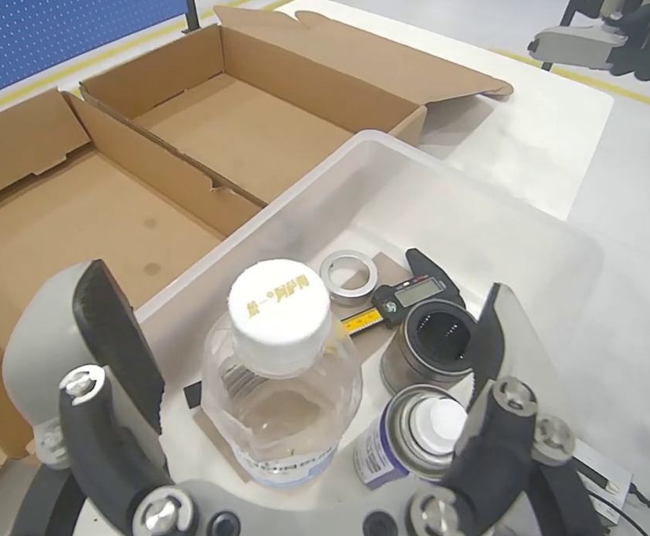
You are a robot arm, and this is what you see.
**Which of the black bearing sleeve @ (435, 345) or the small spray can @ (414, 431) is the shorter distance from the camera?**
The small spray can.

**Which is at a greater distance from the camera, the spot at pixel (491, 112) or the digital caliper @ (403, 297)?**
The spot at pixel (491, 112).

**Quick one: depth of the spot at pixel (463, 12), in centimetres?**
267cm.

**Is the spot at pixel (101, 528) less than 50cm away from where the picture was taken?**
Yes.

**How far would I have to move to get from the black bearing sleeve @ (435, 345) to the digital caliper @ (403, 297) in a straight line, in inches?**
3in.

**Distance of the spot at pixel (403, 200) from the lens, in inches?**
13in.

